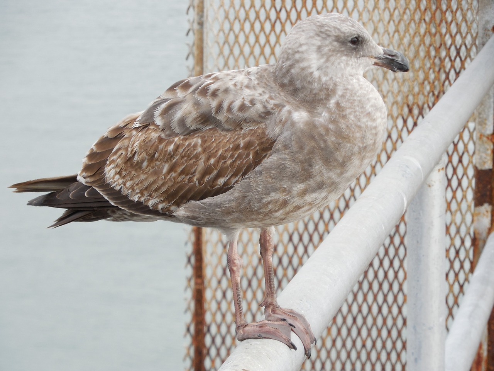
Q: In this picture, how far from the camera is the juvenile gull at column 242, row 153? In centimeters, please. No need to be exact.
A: Roughly 101 centimeters.
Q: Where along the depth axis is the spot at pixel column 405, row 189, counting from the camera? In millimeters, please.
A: Roughly 897 millimeters.
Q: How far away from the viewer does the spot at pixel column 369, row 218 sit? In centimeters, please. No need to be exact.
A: Roughly 87 centimeters.
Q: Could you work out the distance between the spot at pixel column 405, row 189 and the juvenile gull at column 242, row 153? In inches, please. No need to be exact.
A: Roughly 8 inches.
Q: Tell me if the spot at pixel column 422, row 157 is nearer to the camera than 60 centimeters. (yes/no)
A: No.
